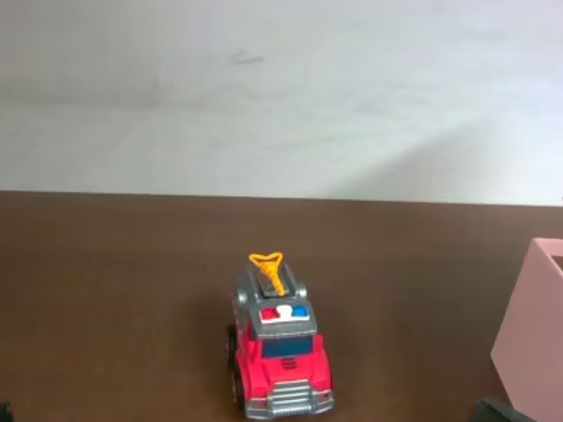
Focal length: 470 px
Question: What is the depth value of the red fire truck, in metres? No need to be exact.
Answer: I'd estimate 0.30 metres.

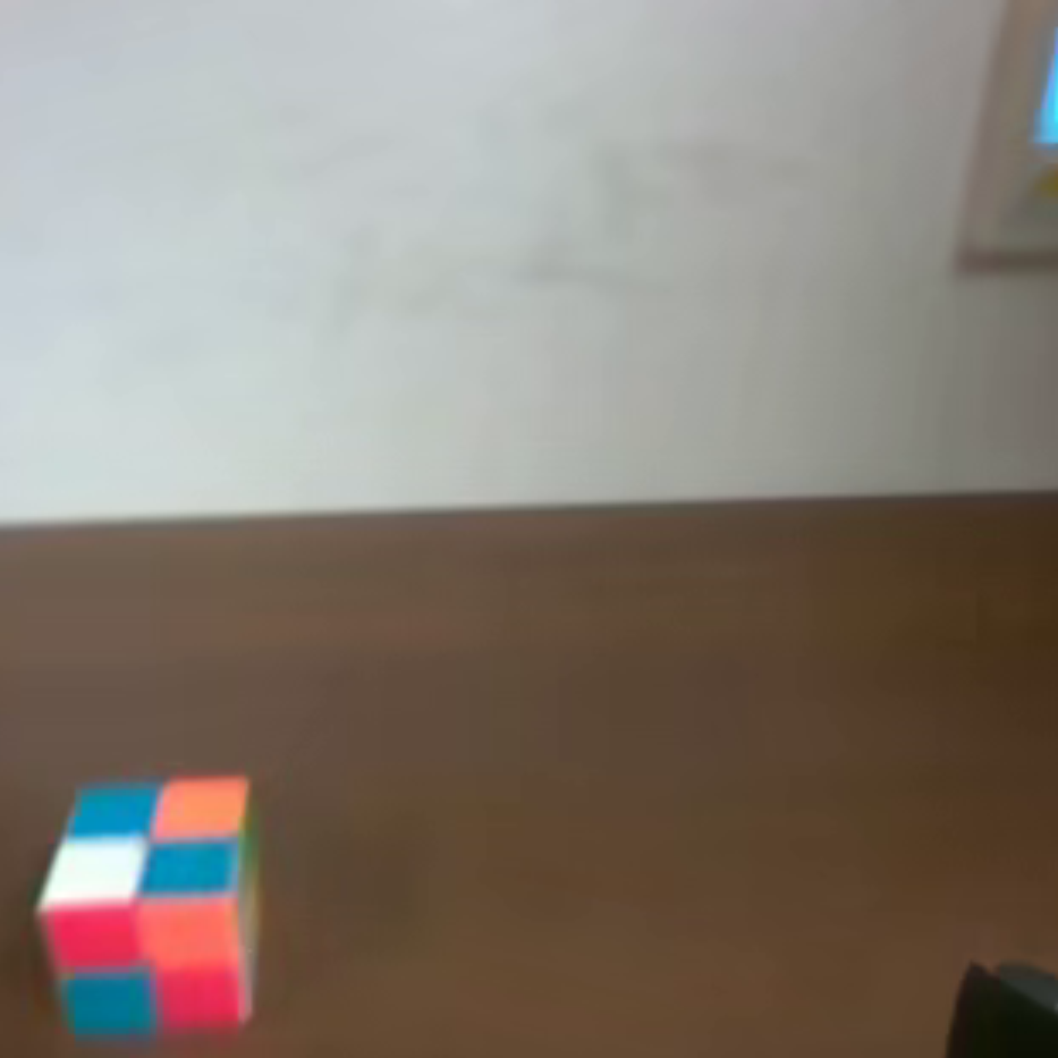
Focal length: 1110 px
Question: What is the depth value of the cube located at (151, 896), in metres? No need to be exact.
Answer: I'd estimate 0.29 metres.

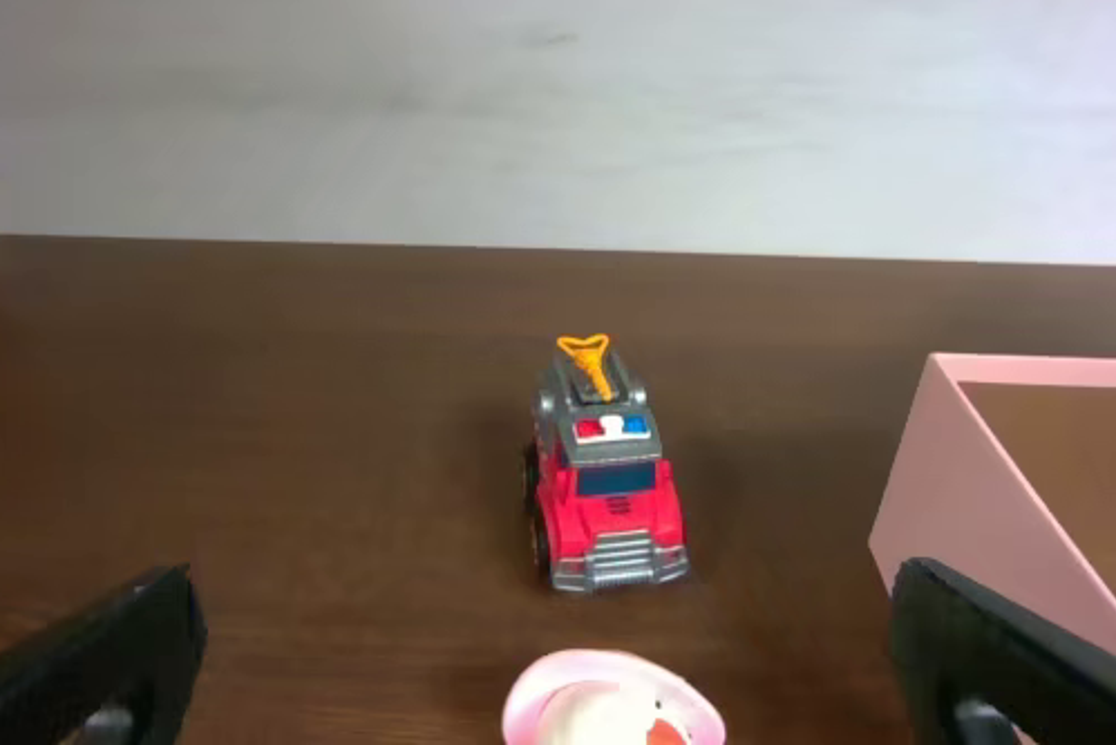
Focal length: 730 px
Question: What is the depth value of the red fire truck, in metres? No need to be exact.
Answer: I'd estimate 0.30 metres.

